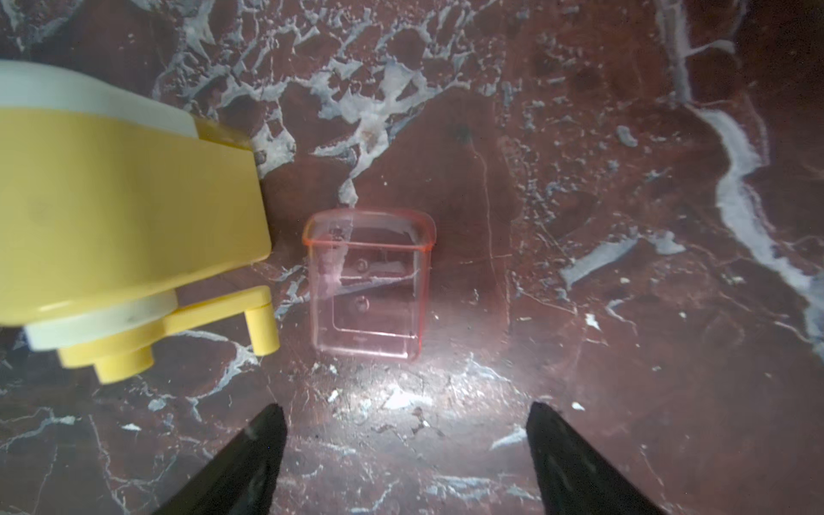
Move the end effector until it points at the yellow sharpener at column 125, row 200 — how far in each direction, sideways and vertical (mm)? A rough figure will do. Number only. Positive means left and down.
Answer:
(83, -63)
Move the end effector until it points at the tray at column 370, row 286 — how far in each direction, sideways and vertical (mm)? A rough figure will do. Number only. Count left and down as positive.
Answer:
(19, -8)
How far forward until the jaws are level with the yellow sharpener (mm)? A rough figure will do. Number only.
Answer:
19
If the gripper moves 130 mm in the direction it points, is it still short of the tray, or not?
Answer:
no
